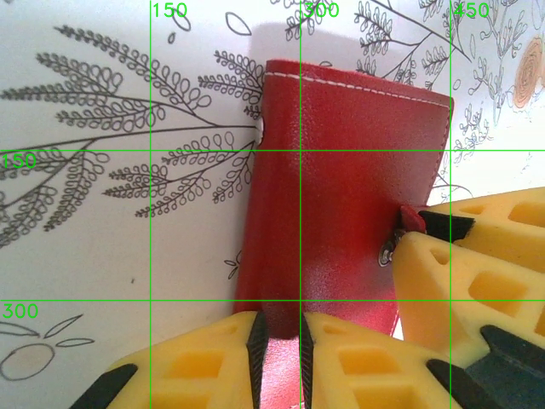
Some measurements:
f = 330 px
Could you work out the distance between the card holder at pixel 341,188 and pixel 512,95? Approximately 0.162 metres.
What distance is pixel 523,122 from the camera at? Approximately 0.212 metres.
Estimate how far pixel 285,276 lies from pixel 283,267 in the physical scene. Approximately 0.003 metres.
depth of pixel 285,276 Approximately 0.090 metres.
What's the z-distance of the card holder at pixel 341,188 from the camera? Approximately 0.090 metres.
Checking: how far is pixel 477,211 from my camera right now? Approximately 0.100 metres.
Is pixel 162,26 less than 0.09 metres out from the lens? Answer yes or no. Yes.
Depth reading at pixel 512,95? Approximately 0.186 metres.
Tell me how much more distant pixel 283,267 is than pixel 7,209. Approximately 0.033 metres.
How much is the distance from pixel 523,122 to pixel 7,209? Approximately 0.263 metres.
